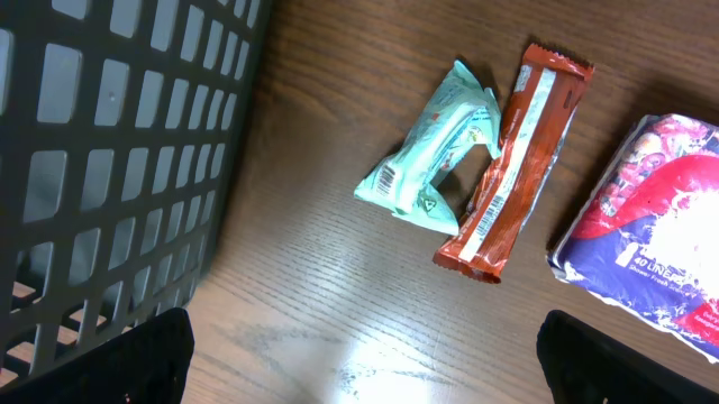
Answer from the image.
How far is the barcode located at (388, 173) from the end effector fingertips?

17.4cm

How far is the green packet from the end effector fingertips?

17.9cm

